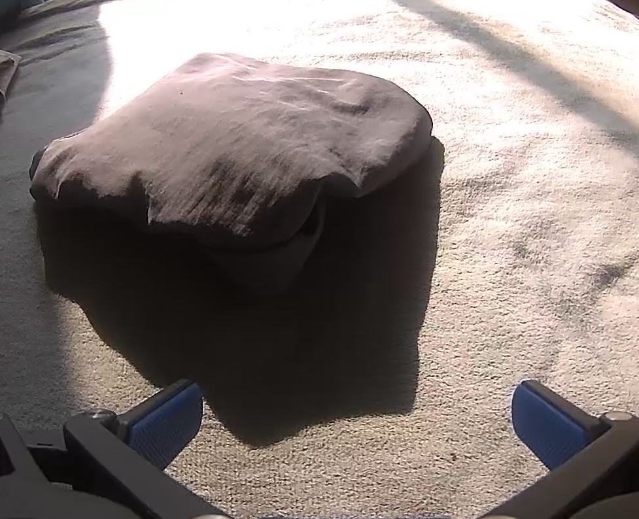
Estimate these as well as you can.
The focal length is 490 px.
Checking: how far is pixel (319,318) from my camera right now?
11.2 inches.

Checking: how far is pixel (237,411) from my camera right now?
9.7 inches.

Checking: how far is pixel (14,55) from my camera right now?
23.5 inches.

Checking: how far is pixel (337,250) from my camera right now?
12.5 inches.

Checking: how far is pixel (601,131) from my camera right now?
17.1 inches.

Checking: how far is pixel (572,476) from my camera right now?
2.5 inches.

